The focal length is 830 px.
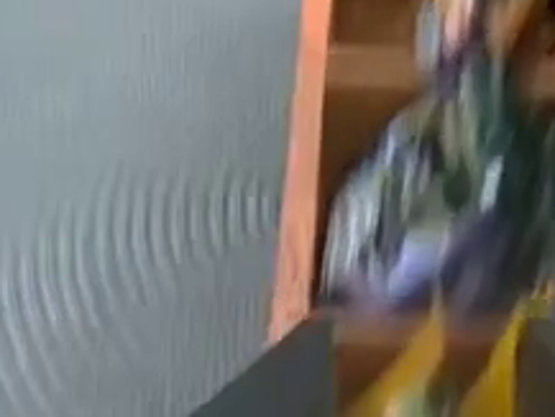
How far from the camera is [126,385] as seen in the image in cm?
21.9

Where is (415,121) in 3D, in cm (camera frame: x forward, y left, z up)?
(20.6, -3.5, 2.2)

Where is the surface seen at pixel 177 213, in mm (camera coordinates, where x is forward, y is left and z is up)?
(251, 29, -2)

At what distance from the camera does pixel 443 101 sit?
19.8cm

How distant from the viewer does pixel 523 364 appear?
10.2cm

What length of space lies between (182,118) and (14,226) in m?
0.06

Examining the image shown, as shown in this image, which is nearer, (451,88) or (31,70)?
(451,88)

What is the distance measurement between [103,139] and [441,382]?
0.15m

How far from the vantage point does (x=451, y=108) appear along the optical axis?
19.2 cm

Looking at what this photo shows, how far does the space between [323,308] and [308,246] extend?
0.02m

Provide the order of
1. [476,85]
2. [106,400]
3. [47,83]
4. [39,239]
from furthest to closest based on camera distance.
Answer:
[47,83] > [39,239] > [106,400] > [476,85]

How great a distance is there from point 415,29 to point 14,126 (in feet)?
0.44

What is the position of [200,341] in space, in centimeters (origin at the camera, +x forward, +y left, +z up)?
(22.5, 2.0, -3.6)

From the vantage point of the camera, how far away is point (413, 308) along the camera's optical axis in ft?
0.58

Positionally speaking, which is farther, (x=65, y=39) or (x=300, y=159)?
(x=65, y=39)

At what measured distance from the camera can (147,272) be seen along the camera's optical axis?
0.24 m

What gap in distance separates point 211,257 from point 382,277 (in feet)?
0.23

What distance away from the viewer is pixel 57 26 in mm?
301

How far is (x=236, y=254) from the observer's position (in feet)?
0.79

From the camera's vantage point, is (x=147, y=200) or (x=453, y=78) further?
(x=147, y=200)

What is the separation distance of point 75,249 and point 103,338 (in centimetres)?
3.1

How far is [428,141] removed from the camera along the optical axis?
0.20 m

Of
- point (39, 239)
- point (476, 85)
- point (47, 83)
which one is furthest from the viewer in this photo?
point (47, 83)
